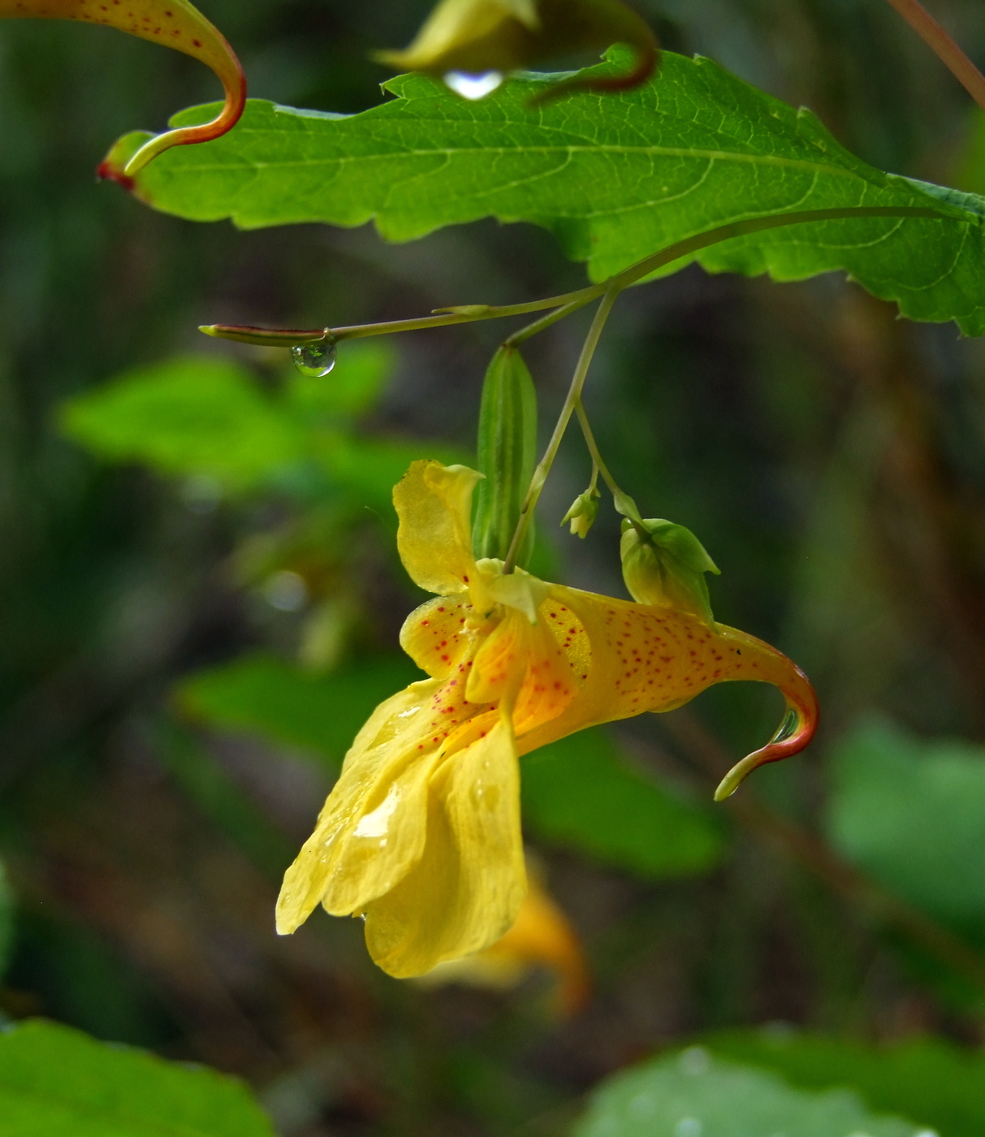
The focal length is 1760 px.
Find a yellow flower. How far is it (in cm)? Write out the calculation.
Location: (477, 730)
Endpoints: (291, 930), (610, 598)
Apparent size = √((610 − 291)² + (930 − 598)²) = 460 px
Actual size ≈ 3.0 cm
Distance from the camera = focal length × actual size ÷ apparent size = 1760 × 3.0 ÷ 460 = 11.5 cm
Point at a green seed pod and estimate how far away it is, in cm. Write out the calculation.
Location: (504, 455)
Endpoints: (499, 557), (511, 348)
Apparent size = √((511 − 499)² + (557 − 348)²) = 209 px
Actual size ≈ 1.4 cm
Distance from the camera = focal length × actual size ÷ apparent size = 1760 × 1.4 ÷ 209 = 11.8 cm
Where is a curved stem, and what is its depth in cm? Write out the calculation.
Location: (569, 297)
Endpoints: (205, 331), (939, 212)
Apparent size = √((939 − 205)² + (331 − 212)²) = 744 px
Actual size ≈ 4.9 cm
Distance from the camera = focal length × actual size ÷ apparent size = 1760 × 4.9 ÷ 744 = 11.6 cm
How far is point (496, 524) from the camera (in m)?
0.12
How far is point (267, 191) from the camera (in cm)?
13.2
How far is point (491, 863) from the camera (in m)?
0.10
